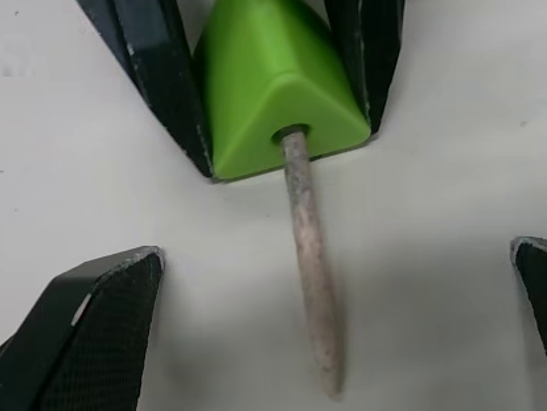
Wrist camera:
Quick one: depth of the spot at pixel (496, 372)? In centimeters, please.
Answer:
9.4
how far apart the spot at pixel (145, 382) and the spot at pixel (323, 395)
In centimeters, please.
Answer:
3.3
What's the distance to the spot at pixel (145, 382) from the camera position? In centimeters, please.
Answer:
9.7
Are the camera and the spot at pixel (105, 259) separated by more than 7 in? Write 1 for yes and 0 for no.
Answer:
0
